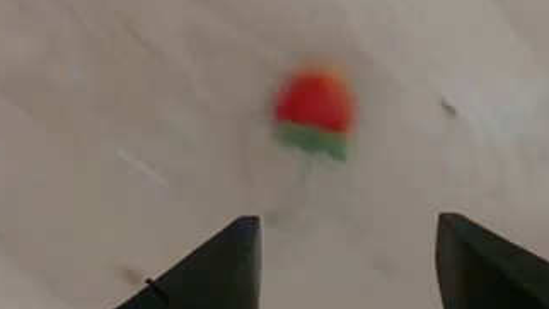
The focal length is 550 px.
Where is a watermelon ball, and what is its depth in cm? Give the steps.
Location: (316, 104)
Opposite edges: (306, 150), (324, 66)
Size in pixels = sqrt((324 - 306)^2 + (150 - 66)^2) = 86 px
True size: about 3.0 cm
Distance from the camera = focal length * true size / size in pixels = 550 * 3.0 / 86 = 19.2 cm
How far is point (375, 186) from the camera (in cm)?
20.6
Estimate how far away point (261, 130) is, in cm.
19.5
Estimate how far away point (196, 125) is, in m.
0.19
